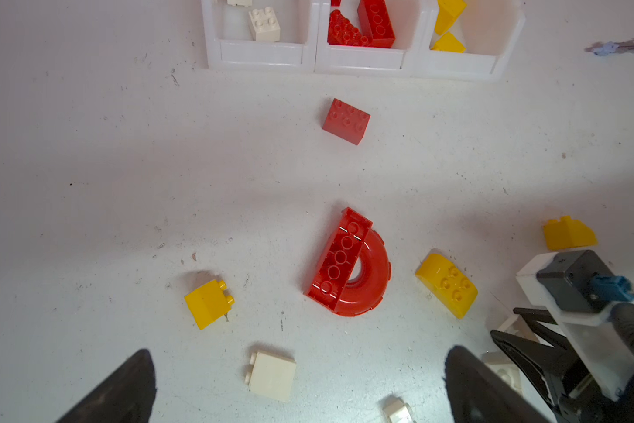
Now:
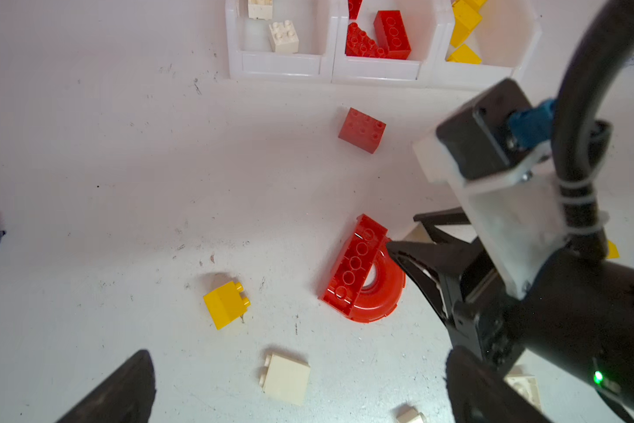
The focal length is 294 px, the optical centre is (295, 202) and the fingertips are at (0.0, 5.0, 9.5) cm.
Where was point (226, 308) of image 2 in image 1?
[209, 306]
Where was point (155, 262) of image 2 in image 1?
[134, 262]
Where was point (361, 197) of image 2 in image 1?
[345, 190]
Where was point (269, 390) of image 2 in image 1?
[255, 388]
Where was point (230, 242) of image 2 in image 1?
[212, 239]
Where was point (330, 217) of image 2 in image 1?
[314, 211]
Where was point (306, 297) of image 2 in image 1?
[291, 293]
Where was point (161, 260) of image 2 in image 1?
[140, 260]
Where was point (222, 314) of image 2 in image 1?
[205, 313]
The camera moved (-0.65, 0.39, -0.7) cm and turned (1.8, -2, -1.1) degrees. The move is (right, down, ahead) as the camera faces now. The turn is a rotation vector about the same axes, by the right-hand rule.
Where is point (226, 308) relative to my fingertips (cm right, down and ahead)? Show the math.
Match in image 1: (209, 306)
Lens distortion: small
Without the rotation = (209, 306) rotated by (-1.8, 2, 1.1) degrees = (217, 314)
Shift in x = 217 - 226 = -9 px, too small to triangulate
Depth: about 27.0 cm
Right of the camera: about -6.3 cm
Down from the camera: about 9.1 cm
Offset = (right, down, depth) - fingertips = (-6.3, 9.1, 27.0) - (0.0, 5.0, 9.5) = (-6.3, 4.1, 17.5) cm
If I closed now, would that point be between the fingertips? no
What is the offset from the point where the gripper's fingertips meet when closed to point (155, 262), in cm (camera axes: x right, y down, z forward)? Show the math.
Match in image 1: (134, 262)
Lens distortion: small
Without the rotation = (134, 262) rotated by (-1.8, 2, 1.1) degrees = (145, 268)
Shift in x = 145 - 155 = -10 px
Pixels from centre = 145 - 295 = -150 px
Depth = (focal length * move right - pixels from centre * move ahead) / shift = (294 * (-0.65) - (-150) * (-0.7)) / (-10) = (-191.1 - 105) / (-10) = -296.1 / (-10) = 29.6 cm
Right of the camera: about -14.1 cm
Down from the camera: about 5.7 cm
Offset = (right, down, depth) - fingertips = (-14.1, 5.7, 29.6) - (0.0, 5.0, 9.5) = (-14.1, 0.7, 20.1) cm
If I closed now, would that point be between the fingertips? no
